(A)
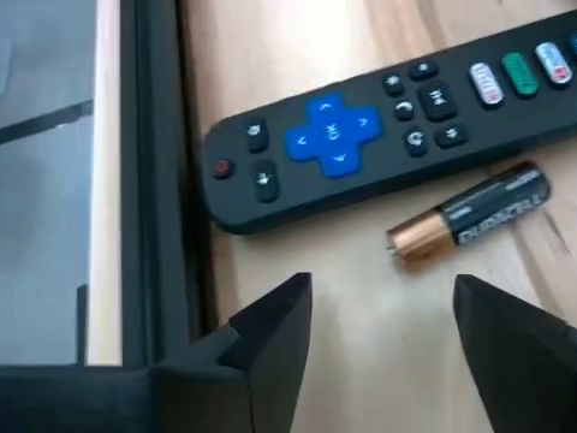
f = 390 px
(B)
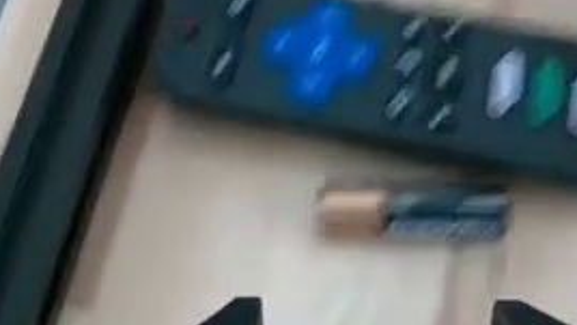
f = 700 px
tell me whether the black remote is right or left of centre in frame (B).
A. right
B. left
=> A
